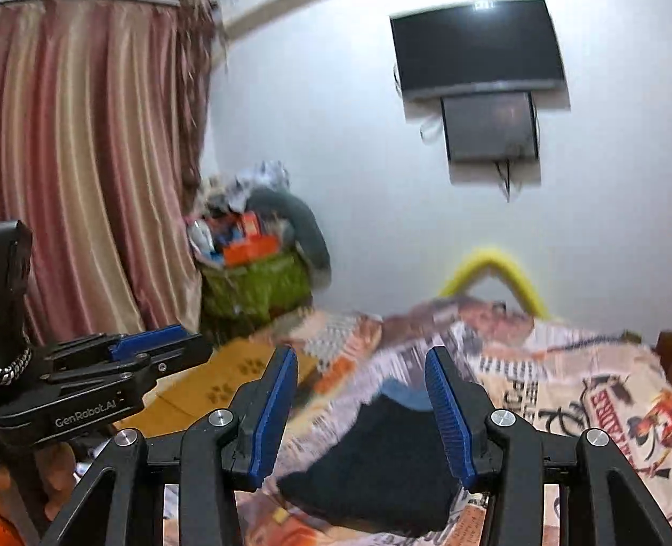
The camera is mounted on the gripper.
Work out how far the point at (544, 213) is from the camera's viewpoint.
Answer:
approximately 124 cm
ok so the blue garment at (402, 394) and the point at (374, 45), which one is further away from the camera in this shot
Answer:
the point at (374, 45)
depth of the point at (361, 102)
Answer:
approximately 150 cm
